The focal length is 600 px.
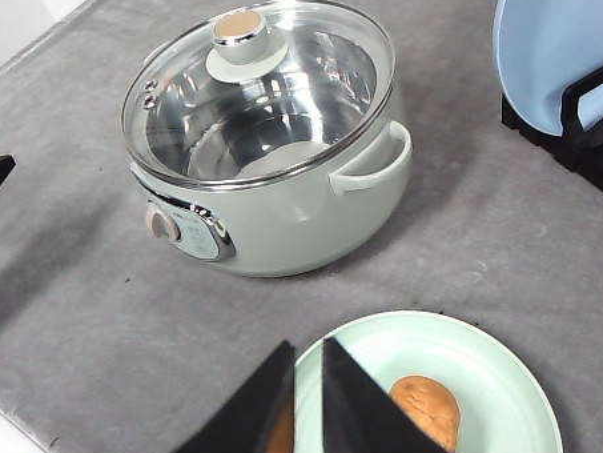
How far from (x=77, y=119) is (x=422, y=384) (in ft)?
1.89

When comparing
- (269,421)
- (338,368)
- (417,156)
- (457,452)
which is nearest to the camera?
(269,421)

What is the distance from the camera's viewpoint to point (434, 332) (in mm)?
464

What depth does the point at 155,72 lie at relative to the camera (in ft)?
1.78

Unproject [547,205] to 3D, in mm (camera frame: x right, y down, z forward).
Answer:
(220, -18, 536)

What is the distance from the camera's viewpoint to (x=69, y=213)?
26.31 inches

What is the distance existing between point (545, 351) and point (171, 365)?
0.30 meters

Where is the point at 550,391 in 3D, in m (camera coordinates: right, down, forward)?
(0.179, 0.118, 0.436)

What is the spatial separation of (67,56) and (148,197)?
496 millimetres

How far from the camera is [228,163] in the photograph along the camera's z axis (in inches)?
23.51

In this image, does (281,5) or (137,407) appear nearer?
(137,407)

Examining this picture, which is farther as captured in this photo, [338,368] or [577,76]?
[577,76]

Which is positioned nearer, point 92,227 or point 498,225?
point 498,225

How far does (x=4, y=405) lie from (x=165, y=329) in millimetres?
150

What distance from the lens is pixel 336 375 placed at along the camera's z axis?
0.356 feet

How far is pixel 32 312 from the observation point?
0.59m

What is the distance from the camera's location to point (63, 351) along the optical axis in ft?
1.82

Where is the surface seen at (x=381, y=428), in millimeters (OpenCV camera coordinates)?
(12, 29, 88)

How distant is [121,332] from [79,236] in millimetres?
143

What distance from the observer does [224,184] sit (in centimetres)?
44.8

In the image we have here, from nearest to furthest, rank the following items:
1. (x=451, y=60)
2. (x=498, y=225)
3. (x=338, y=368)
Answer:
(x=338, y=368) → (x=498, y=225) → (x=451, y=60)

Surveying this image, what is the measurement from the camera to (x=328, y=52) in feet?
1.83

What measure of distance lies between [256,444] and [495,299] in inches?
17.29
